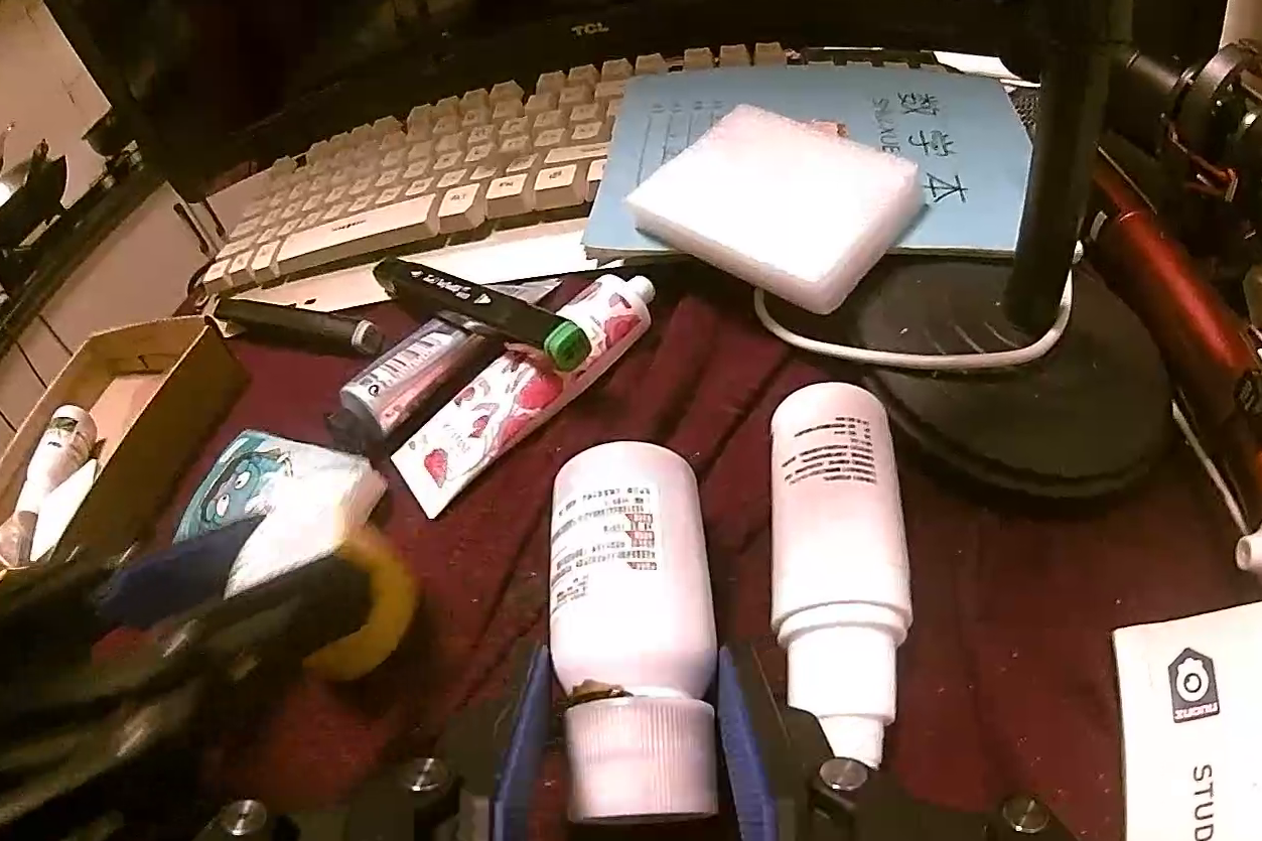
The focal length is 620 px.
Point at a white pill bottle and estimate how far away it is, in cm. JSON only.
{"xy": [631, 592], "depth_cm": 11.3}
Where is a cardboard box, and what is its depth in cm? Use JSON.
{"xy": [149, 369], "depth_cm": 30.1}
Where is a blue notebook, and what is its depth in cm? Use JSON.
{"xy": [955, 124], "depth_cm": 19.1}
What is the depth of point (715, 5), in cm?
24.0
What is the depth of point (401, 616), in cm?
14.2
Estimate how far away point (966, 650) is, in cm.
12.3
